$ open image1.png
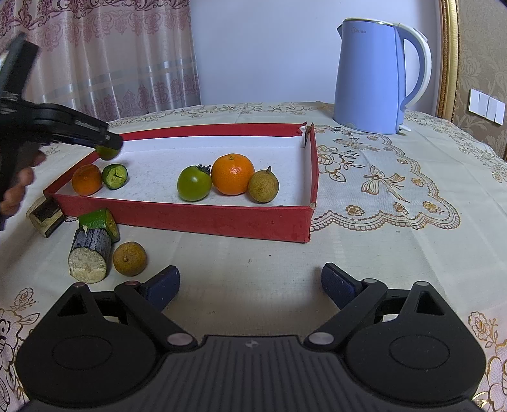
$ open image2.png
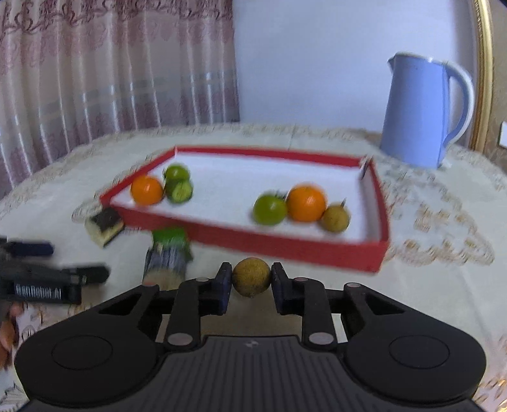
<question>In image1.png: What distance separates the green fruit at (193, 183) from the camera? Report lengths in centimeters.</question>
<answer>Roughly 21 centimeters.</answer>
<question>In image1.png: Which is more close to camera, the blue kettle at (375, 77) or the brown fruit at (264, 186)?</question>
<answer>The brown fruit.</answer>
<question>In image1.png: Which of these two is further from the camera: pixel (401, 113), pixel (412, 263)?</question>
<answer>Pixel (401, 113).</answer>
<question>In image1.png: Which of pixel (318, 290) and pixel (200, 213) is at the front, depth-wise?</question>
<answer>Pixel (318, 290).</answer>
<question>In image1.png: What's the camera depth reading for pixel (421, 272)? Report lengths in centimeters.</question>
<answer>Roughly 14 centimeters.</answer>
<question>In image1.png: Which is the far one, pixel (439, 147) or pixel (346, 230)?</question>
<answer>Pixel (439, 147).</answer>
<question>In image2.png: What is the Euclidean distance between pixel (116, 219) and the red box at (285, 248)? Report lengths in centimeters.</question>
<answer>Roughly 18 centimeters.</answer>
